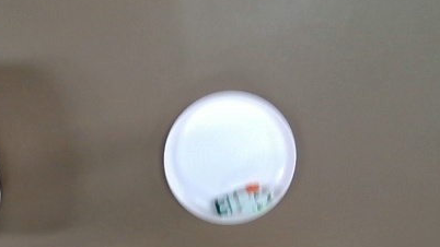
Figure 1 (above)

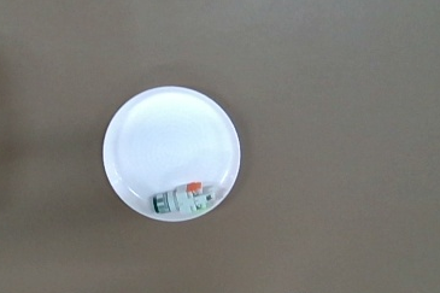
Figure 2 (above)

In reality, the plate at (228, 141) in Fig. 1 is 7 inches wide.
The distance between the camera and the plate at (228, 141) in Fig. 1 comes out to 23 inches.
